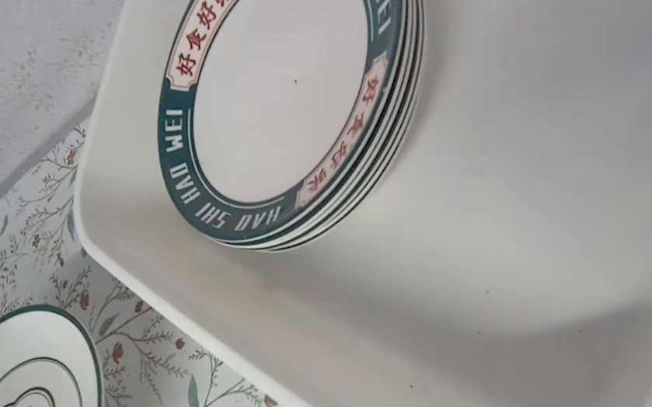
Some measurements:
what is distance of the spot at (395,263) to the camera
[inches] 10.6in.
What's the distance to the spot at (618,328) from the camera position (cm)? 19.9cm.
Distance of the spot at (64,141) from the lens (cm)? 55.2cm.
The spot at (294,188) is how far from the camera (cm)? 27.2cm.
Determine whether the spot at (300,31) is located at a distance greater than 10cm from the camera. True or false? True.
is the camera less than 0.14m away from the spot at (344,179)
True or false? False.
